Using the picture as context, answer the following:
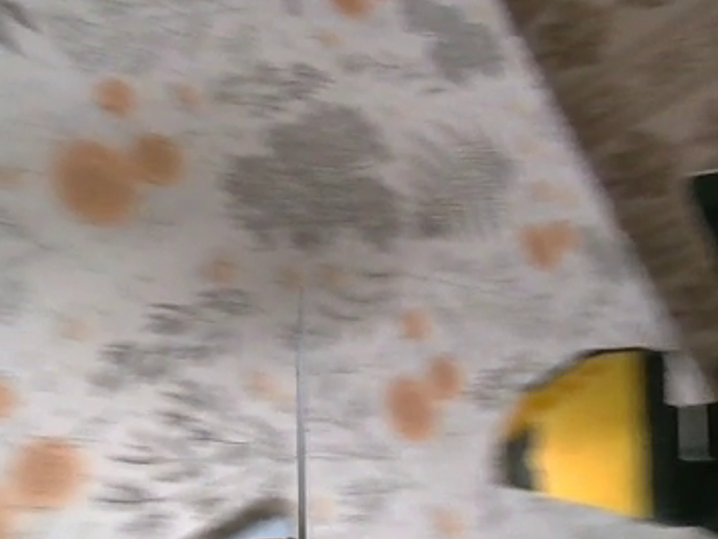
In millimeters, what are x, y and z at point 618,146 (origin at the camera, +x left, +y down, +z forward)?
(-244, -116, 773)

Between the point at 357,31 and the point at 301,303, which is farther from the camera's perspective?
the point at 357,31

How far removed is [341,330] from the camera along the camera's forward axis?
1.474 feet

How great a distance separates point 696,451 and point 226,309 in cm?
22.4

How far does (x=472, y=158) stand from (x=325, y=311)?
22.1cm

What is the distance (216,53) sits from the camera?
466mm

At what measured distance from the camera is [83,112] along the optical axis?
38.7 centimetres

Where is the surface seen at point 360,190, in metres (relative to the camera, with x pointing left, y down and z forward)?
(0.000, -0.050, 0.507)

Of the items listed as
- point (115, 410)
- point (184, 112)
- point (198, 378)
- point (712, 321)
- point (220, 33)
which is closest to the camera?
point (115, 410)

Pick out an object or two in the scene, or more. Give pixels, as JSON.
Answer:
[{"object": "pinched card", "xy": [299, 396]}]

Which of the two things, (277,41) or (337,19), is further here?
(337,19)

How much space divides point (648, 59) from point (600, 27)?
0.182 ft

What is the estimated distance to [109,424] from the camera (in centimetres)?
33.4

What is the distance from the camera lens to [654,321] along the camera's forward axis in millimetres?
704

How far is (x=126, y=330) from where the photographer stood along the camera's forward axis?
35.7 centimetres

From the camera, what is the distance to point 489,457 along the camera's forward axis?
1.618 feet

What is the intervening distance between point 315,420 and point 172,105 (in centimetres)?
18.8

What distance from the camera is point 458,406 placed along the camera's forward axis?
1.615 ft
